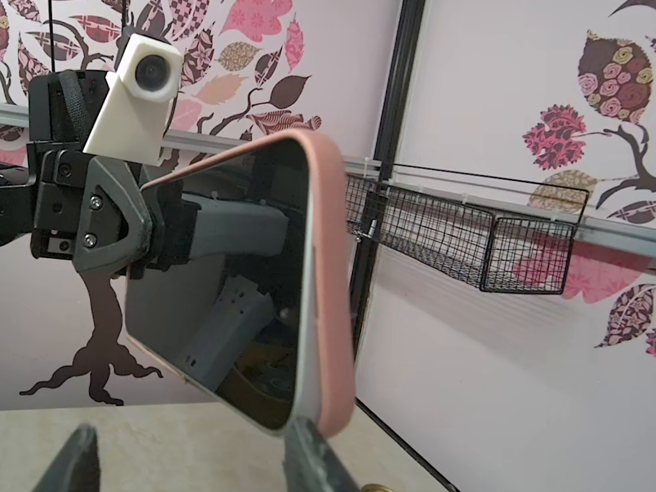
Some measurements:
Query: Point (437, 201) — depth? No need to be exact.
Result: Its depth is about 87 cm.
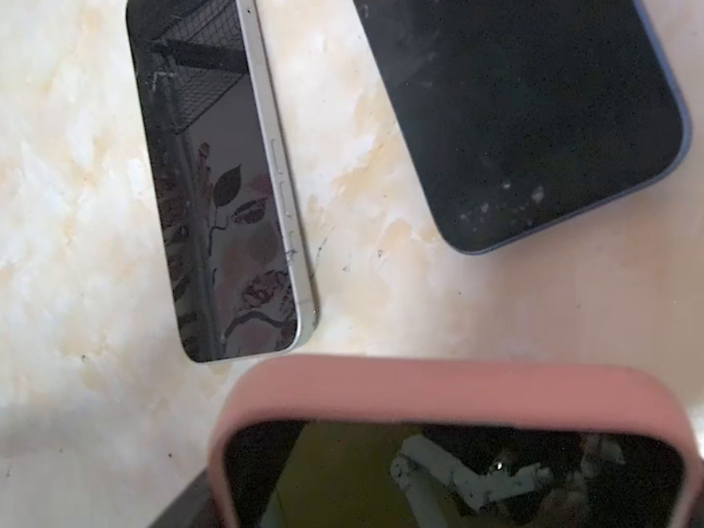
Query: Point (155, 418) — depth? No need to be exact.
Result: Its depth is about 28 cm.
